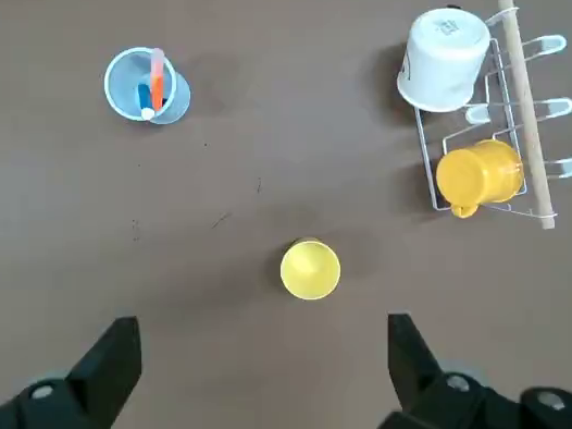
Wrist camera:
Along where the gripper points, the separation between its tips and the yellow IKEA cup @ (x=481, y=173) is 0.300 meters.
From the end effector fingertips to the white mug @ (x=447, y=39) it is 0.398 meters.
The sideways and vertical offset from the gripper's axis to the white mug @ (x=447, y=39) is 0.177 meters right and 0.159 meters up.
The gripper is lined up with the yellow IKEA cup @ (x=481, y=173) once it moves 0.212 meters right and 0.016 meters up.
